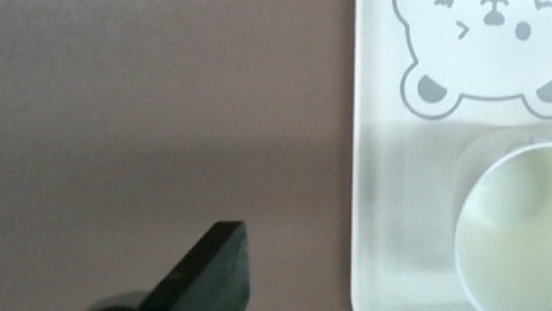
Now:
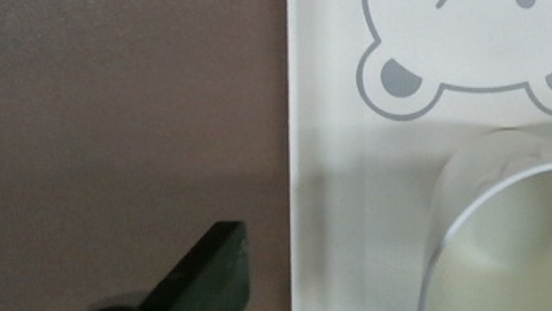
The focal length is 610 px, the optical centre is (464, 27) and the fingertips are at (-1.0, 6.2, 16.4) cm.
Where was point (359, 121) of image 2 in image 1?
[402, 119]
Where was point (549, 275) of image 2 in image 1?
[539, 235]
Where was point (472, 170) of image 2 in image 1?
[484, 154]
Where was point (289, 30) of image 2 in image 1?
[356, 53]
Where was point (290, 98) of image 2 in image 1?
[355, 100]
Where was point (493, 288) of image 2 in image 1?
[495, 242]
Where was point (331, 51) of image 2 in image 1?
[383, 68]
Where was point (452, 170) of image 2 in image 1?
[467, 157]
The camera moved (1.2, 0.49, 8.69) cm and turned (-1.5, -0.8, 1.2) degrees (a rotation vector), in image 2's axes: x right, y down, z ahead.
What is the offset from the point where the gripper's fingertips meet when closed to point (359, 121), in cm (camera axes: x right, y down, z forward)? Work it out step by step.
In image 1: (402, 119)
Lens distortion: small
With the camera's turn undone = (402, 119) rotated by (1.5, 0.8, -1.2) degrees = (413, 104)
Shift in x = 413 - 359 = 54 px
Pixels from centre = 413 - 464 = -51 px
Depth = (focal length * move right - pixels from centre * move ahead) / shift = (610 * 1.2 - (-51) * 8.69) / 54 = (732 - (-443.19)) / 54 = 1175.19 / 54 = 21.8 cm
Right of the camera = (x - centre x) * depth / focal length = (359 - 464) * 21.8 / 610 = -3.8 cm
Down from the camera = (y - centre y) * depth / focal length = (121 - 27) * 21.8 / 610 = 3.4 cm
Offset = (right, down, depth) - fingertips = (-3.8, 3.4, 21.8) - (-1.0, 6.2, 16.4) = (-2.8, -2.8, 5.4) cm
Between the fingers? no
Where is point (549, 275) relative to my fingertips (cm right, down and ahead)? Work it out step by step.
In image 1: (539, 235)
Lens distortion: small
With the camera's turn undone = (539, 235) rotated by (1.5, 0.8, -1.2) degrees = (551, 216)
Shift in y = 216 - 275 = -59 px
Pixels from centre = 216 - 27 = 189 px
Depth = (focal length * move down - pixels from centre * move ahead) / shift = (610 * 0.49 - 189 * 8.69) / (-59) = (298.9 - 1642.41) / (-59) = -1343.51 / (-59) = 22.8 cm
Right of the camera = (x - centre x) * depth / focal length = (549 - 464) * 22.8 / 610 = 3.2 cm
Down from the camera = (y - centre y) * depth / focal length = (275 - 27) * 22.8 / 610 = 9.3 cm
Offset = (right, down, depth) - fingertips = (3.2, 9.3, 22.8) - (-1.0, 6.2, 16.4) = (4.2, 3.1, 6.4) cm
Between the fingers? no
